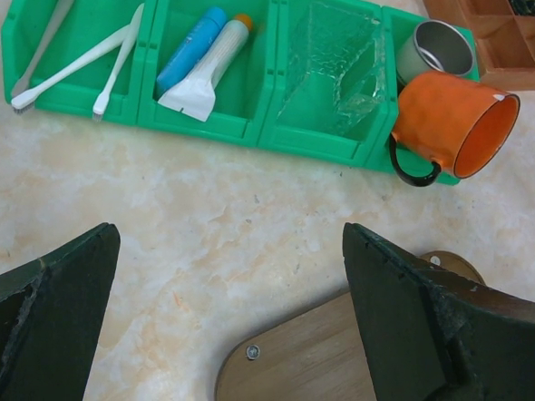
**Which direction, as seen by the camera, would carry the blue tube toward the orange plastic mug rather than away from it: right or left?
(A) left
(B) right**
B

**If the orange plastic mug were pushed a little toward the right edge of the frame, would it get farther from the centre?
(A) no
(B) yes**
B

